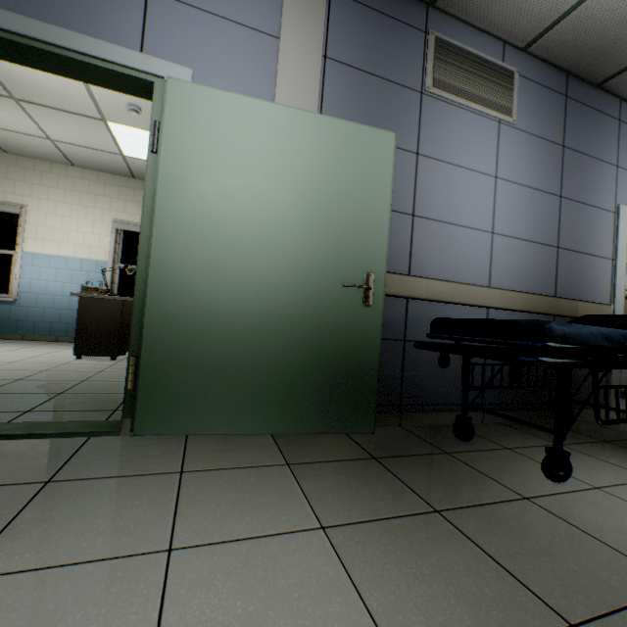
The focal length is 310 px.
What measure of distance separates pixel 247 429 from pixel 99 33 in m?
2.41

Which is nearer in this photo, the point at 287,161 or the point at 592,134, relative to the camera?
the point at 287,161

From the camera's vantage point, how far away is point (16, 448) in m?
1.53

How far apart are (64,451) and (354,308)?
5.66ft

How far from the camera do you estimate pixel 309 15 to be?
2.13 m

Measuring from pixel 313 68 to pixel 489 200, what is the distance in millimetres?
1757

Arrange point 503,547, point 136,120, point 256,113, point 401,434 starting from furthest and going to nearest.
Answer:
point 136,120 > point 401,434 > point 256,113 > point 503,547

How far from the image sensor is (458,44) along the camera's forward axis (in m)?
2.57

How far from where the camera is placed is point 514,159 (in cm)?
279

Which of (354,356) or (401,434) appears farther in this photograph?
(401,434)

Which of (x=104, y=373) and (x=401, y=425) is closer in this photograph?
(x=401, y=425)

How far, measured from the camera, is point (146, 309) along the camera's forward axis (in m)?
1.74

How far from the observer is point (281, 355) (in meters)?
1.92

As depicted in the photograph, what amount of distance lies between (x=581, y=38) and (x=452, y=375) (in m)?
3.04

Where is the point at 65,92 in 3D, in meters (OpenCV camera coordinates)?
(-3.04, -2.70, 3.83)

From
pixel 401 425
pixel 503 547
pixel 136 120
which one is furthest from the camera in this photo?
pixel 136 120

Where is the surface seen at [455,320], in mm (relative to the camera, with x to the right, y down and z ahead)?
(885, 46, 1960)

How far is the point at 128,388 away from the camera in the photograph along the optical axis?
1771 millimetres

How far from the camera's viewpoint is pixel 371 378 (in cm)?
206

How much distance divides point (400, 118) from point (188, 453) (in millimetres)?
2698

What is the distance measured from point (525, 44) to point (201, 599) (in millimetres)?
4211

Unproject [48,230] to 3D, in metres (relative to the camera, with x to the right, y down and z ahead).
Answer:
(-4.89, -1.53, 5.78)

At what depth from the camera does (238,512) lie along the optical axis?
45.9 inches
